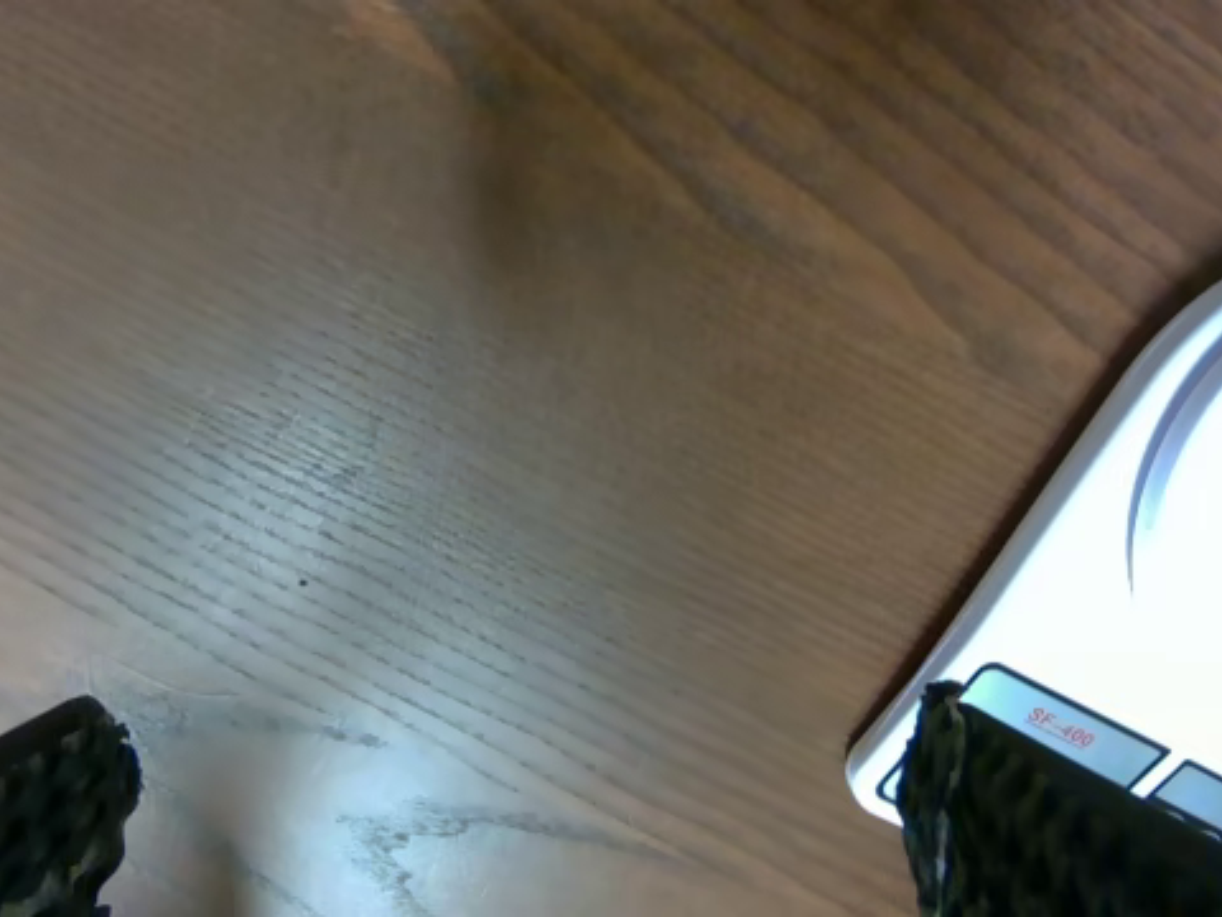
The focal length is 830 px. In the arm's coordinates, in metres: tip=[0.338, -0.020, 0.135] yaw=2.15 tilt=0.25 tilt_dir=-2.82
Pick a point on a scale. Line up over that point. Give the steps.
Scale: pixel (1101, 648)
Spot straight below the gripper: (484, 470)
Gap right in the picture ~ 0.173 m
Gap up in the picture ~ -0.045 m
Picture right, in the arm's axes = (cos(yaw), sin(yaw)) = (cos(2.15), sin(2.15)) = (-0.547, 0.837)
Picture up, in the arm's axes = (-sin(yaw), cos(yaw)) = (-0.837, -0.547)
Move = gap right * picture right + gap up * picture up = 0.173 * (-0.547, 0.837) + (-0.045) * (-0.837, -0.547) = (-0.057, 0.169) m
Goal = tip + move = (0.338, -0.020) + (-0.057, 0.169) = (0.281, 0.149) m
Distance to move = sqrt((-0.057)**2 + 0.169**2) = 0.178 m
Lined up before moving (within 0.02 m)? 0.178 >= 0.02, so no
